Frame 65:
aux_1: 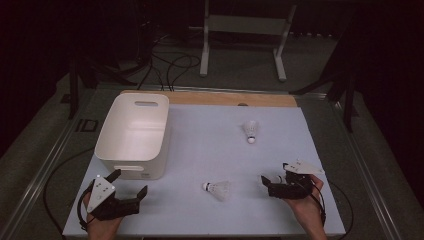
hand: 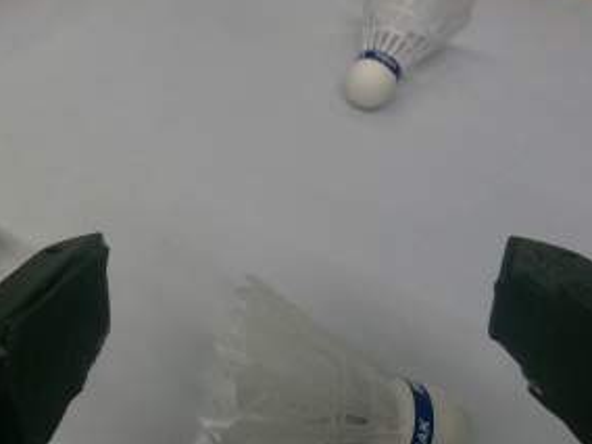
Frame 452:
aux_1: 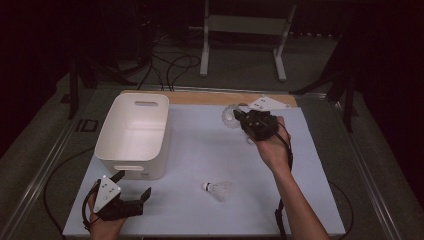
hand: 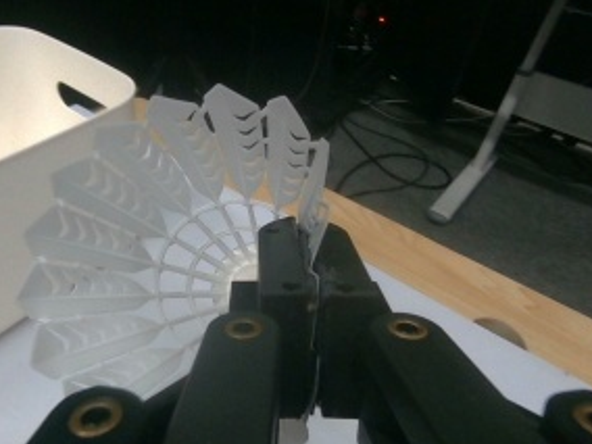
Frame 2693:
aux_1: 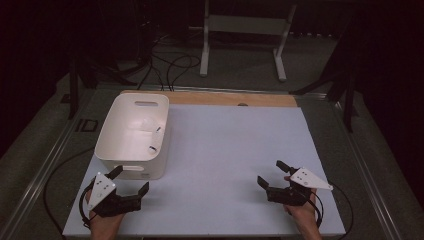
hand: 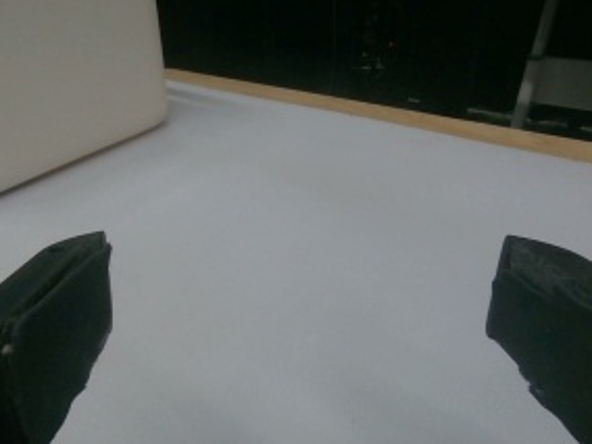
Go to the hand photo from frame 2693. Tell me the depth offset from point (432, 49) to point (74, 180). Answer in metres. -1.484
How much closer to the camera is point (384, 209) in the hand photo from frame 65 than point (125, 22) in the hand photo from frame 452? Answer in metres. 1.168
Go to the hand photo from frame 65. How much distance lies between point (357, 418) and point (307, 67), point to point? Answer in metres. 0.213
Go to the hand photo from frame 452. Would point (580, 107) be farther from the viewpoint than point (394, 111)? Nope.
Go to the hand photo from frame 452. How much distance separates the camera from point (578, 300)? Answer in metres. 1.324
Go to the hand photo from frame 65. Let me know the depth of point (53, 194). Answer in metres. 0.207
